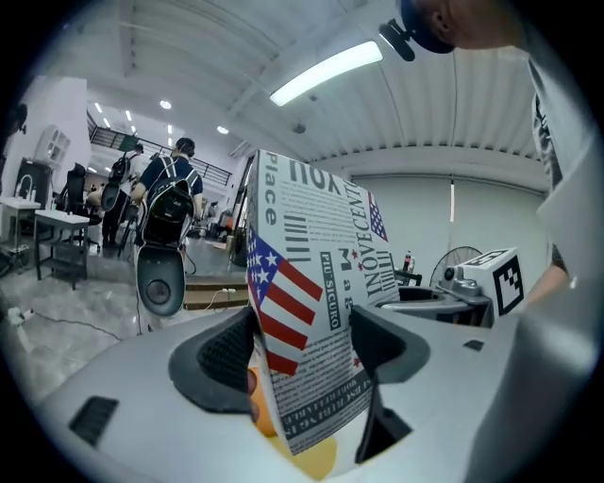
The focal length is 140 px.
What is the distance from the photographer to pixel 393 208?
1924 millimetres

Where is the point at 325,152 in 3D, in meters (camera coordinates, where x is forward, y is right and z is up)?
(2.349, 0.406, 1.607)

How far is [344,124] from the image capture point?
61.94 inches

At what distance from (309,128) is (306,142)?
1.203 feet

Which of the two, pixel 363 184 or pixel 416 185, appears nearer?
pixel 416 185

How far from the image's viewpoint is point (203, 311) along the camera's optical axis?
138.3 cm

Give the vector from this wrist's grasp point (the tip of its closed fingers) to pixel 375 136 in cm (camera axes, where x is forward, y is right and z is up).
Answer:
(150.1, 100.9, 151.5)

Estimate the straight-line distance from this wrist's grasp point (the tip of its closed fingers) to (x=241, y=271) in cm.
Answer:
285.9

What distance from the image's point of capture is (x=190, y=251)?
9.353 feet

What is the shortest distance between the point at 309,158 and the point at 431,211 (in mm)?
2377

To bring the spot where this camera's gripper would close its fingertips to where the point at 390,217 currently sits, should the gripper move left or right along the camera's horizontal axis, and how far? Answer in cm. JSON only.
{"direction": "right", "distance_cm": 131.3}

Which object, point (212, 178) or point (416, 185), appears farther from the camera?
point (212, 178)

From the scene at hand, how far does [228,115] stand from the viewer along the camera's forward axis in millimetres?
1487

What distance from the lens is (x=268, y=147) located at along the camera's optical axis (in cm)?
222.2

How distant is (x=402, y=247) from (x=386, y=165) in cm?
124.8

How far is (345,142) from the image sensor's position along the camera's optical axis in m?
1.944

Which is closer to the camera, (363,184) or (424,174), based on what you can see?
(424,174)

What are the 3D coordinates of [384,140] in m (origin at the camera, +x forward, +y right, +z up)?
(1.622, 1.171, 1.433)

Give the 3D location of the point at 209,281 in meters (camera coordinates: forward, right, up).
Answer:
(1.831, -1.390, -0.624)

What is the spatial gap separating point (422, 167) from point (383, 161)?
0.579m

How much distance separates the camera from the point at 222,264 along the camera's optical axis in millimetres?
2694

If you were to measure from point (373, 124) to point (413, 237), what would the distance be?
5.269 ft

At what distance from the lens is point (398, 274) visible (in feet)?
3.975

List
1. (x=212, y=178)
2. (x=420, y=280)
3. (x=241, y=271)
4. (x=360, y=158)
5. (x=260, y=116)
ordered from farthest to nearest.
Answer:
1. (x=212, y=178)
2. (x=241, y=271)
3. (x=360, y=158)
4. (x=260, y=116)
5. (x=420, y=280)

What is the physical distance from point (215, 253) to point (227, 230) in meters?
2.558

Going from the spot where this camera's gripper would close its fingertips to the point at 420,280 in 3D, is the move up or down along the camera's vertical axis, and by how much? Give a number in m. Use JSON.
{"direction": "down", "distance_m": 0.331}

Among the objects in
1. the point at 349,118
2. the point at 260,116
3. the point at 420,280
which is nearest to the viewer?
the point at 420,280
